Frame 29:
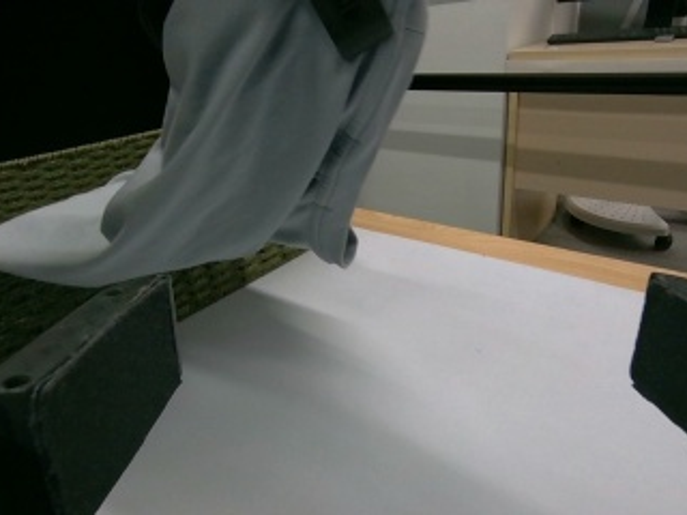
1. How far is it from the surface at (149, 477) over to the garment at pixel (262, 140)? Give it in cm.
Close to 20.1 cm.
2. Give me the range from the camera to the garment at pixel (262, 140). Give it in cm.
Maybe 23.2 cm.
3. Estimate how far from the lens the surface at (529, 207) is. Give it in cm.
Approximately 161.0 cm.
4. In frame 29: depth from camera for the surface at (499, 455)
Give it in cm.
I'd say 25.6 cm.
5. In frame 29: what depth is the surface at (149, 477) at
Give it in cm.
About 27.0 cm.
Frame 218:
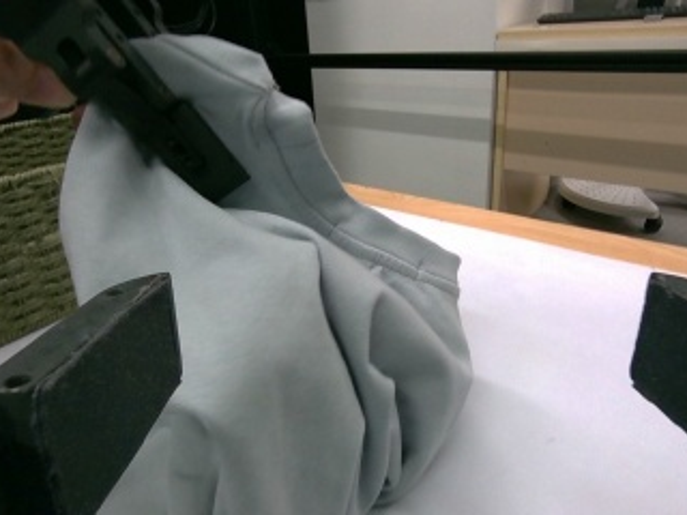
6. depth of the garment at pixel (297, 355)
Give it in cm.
About 15.3 cm.
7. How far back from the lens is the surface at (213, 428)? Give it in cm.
Depth: 12.1 cm.
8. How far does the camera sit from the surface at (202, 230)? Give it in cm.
About 17.6 cm.
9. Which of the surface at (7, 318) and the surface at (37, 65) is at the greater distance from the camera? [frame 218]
I'd go with the surface at (7, 318).
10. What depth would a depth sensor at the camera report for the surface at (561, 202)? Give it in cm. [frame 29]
That's 187.1 cm.
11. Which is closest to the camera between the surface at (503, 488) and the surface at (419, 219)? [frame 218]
I'd say the surface at (503, 488).
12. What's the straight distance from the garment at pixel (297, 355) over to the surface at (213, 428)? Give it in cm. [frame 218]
Around 3.9 cm.
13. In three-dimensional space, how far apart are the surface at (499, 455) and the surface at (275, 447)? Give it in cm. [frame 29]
It's about 12.9 cm.
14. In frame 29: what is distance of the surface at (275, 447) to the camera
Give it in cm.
Somewhere near 28.0 cm.
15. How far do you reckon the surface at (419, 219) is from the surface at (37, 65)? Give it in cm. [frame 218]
About 37.6 cm.
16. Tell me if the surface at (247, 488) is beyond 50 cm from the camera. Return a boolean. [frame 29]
False
